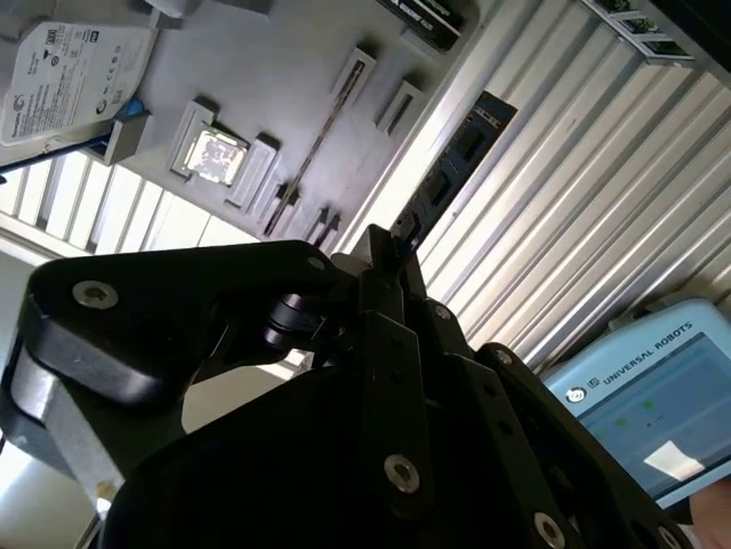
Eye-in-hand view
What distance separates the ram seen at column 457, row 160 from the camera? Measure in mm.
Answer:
128 millimetres.
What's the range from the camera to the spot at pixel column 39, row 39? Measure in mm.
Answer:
191 millimetres.
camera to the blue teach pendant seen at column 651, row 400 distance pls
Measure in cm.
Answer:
38.6 centimetres.
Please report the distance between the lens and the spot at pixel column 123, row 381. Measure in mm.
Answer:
66 millimetres.
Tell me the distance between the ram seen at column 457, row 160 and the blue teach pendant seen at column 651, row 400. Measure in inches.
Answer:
14.5 inches.
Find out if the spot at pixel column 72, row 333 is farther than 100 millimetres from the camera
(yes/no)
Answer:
No.
